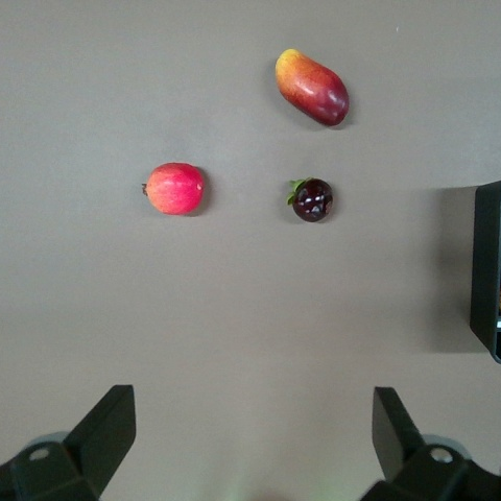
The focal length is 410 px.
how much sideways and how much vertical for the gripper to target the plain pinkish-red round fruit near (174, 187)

left: 5.2 in / up: 4.7 in

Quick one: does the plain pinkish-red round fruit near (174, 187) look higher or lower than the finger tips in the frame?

higher

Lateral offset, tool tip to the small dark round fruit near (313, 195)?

right: 2.3 in

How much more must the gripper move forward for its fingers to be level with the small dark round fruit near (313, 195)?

approximately 16.0 in

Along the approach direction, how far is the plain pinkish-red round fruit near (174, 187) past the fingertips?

approximately 15.8 in

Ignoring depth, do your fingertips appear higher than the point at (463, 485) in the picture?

yes

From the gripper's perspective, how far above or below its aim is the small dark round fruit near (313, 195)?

up: 4.3 in

